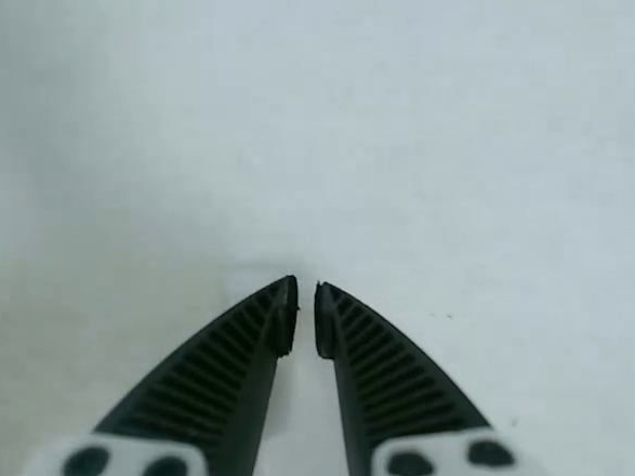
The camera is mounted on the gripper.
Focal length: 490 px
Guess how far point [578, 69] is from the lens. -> 12.4 centimeters
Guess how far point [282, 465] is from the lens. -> 14.7 centimeters
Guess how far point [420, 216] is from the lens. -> 13.5 centimeters
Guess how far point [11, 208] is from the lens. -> 13.9 centimeters
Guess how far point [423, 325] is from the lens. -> 14.1 centimeters
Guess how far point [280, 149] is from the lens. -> 13.2 centimeters
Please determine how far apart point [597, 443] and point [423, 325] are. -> 6.7 centimeters
